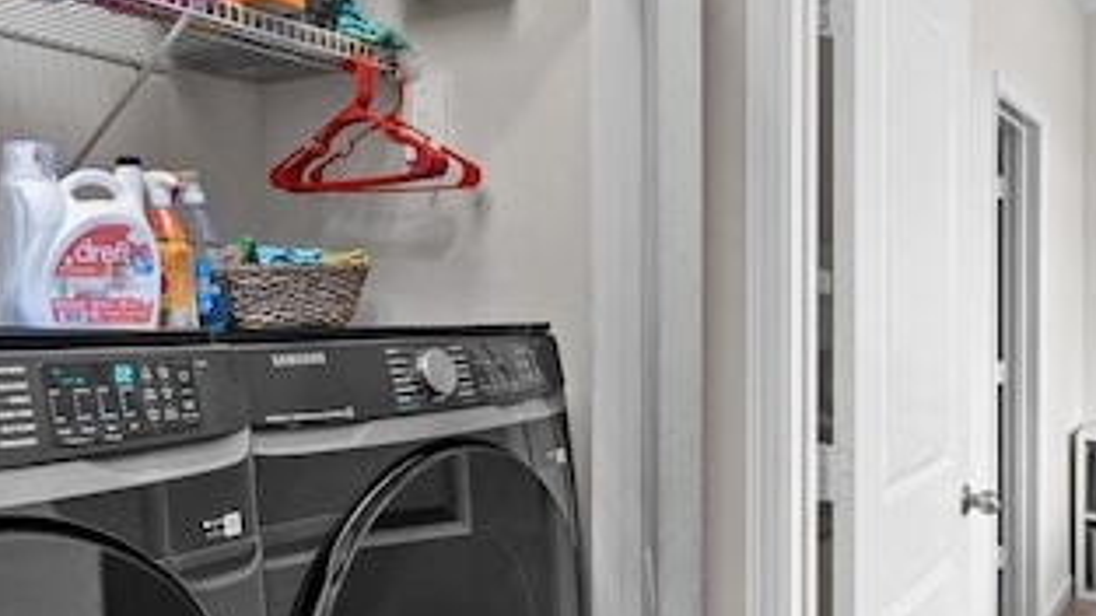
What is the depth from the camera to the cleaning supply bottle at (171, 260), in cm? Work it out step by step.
Opposite edges: (163, 171), (181, 330)
Actual size across the view ≈ 18.5 cm
Size in the image = √((181 − 163)² + (330 − 171)²) = 160 px
Focal length ≈ 1130 px
Distance from the camera = focal length × actual size / size in the image = 1130 × 18.5 / 160 = 130.7 cm
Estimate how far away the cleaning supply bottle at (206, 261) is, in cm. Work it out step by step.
Opposite edges: (192, 171), (219, 332)
Actual size across the view ≈ 20.2 cm
Size in the image = √((219 − 192)² + (332 − 171)²) = 163 px
Distance from the camera = focal length × actual size / size in the image = 1130 × 20.2 / 163 = 140.0 cm
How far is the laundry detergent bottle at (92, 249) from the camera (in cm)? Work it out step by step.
Opposite edges: (99, 168), (99, 329)
Actual size across the view ≈ 16.8 cm
Size in the image = 329 − 168 = 161 px
Distance from the camera = focal length × actual size / size in the image = 1130 × 16.8 / 161 = 117.9 cm
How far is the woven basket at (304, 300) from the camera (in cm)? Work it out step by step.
Opposite edges: (225, 297), (364, 294)
Actual size across the view ≈ 17.4 cm
Size in the image = √((364 − 225)² + (297 − 294)²) = 139 px
Distance from the camera = focal length × actual size / size in the image = 1130 × 17.4 / 139 = 141.5 cm
